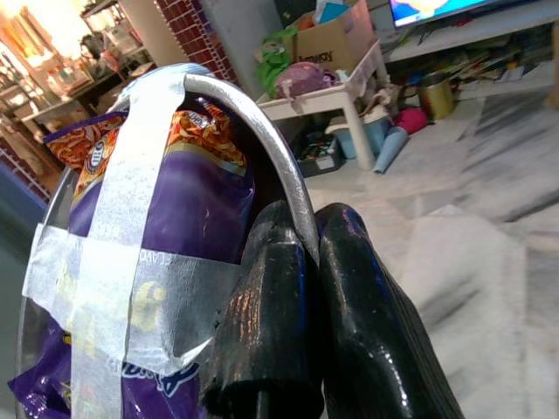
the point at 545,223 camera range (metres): 0.979
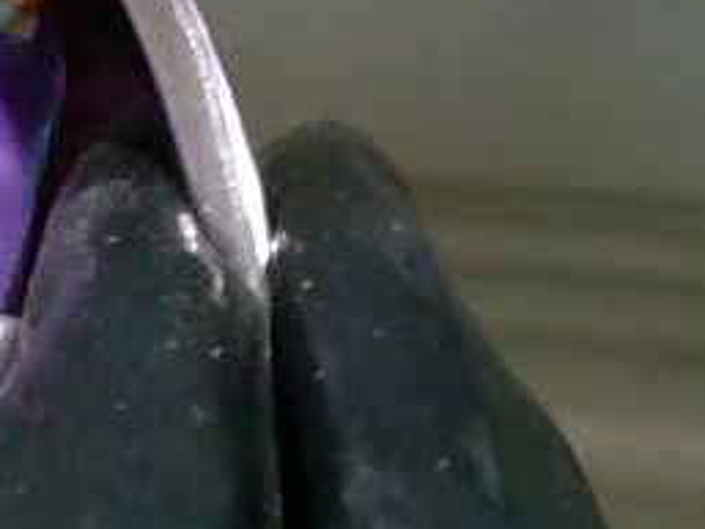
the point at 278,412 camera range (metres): 0.067
